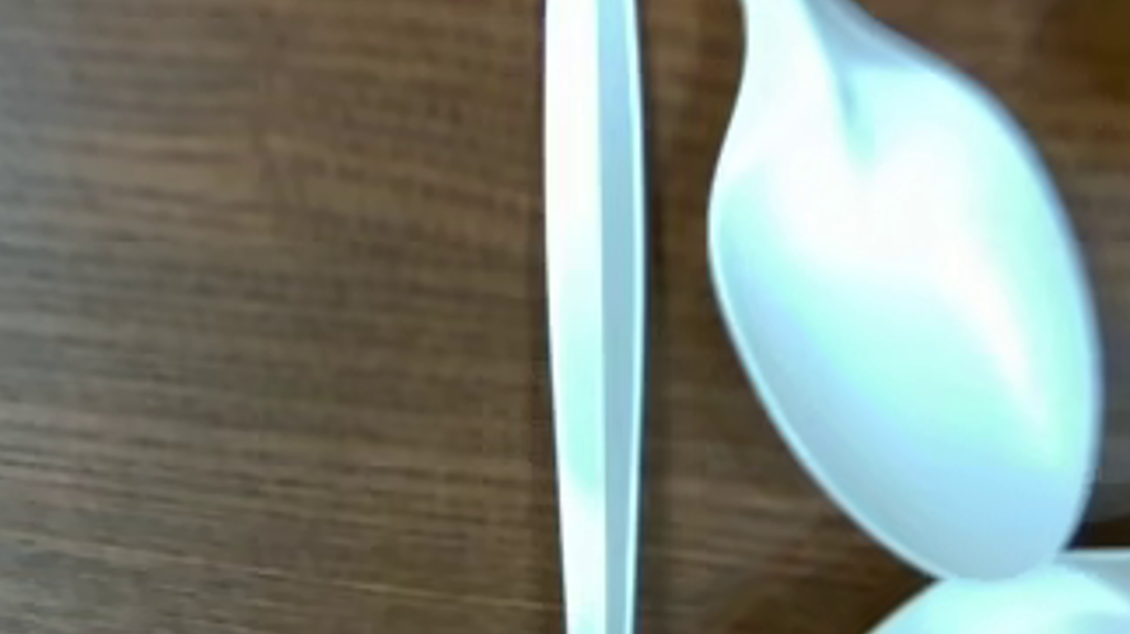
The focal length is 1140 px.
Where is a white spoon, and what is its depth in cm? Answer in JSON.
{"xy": [890, 243], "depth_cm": 12.7}
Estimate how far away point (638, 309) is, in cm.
13.8
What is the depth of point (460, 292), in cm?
14.0
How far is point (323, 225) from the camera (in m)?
0.14
